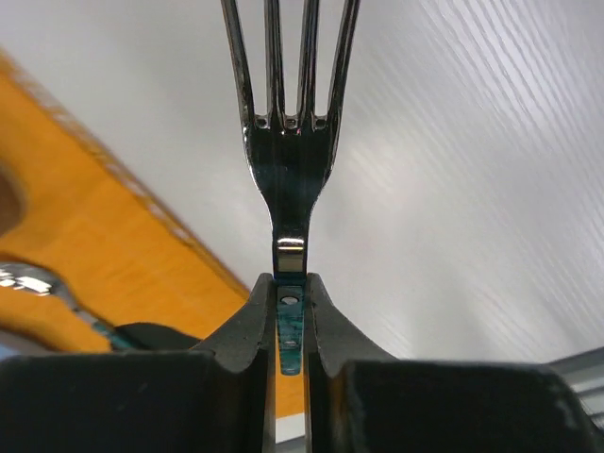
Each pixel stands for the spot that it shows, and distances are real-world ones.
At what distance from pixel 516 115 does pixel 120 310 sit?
0.333 m

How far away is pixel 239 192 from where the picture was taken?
24.0 centimetres

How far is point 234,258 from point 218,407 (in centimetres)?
24.3

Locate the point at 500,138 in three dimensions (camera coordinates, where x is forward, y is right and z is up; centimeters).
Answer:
(19.1, 10.3, 4.8)

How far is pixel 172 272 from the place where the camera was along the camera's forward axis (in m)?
0.288

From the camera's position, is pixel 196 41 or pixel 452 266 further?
pixel 452 266

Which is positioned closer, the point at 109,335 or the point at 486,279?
the point at 486,279

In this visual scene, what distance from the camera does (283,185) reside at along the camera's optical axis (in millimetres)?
110

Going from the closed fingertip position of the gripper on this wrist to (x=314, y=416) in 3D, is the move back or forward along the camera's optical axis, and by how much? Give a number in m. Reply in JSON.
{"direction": "back", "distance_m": 0.093}

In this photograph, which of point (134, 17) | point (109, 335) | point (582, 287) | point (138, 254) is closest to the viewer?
point (134, 17)

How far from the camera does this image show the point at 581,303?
0.776 ft

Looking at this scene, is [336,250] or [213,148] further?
[336,250]

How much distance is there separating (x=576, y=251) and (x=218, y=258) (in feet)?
0.764

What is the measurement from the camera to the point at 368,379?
3.3 centimetres

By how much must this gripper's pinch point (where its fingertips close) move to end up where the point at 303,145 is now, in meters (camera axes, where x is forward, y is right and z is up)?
(-0.044, 0.004, 0.044)

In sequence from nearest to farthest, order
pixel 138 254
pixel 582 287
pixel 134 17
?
pixel 134 17 → pixel 582 287 → pixel 138 254

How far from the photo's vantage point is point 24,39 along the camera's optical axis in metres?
0.211

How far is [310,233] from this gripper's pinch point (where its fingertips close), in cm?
10.0

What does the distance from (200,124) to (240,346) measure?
17.2 cm

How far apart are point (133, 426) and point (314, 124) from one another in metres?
0.088

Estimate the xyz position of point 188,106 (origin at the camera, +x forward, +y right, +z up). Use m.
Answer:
(0.214, -0.066, 0.072)

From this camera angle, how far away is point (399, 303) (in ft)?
0.872

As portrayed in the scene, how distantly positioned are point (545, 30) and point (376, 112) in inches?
3.18

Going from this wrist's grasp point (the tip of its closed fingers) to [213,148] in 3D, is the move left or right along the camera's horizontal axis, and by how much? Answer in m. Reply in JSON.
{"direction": "left", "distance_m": 0.050}

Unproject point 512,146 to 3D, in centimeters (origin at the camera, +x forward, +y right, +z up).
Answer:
(19.2, 11.0, 4.3)

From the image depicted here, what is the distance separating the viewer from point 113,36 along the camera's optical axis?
0.200 meters

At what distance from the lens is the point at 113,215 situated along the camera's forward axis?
0.876 ft
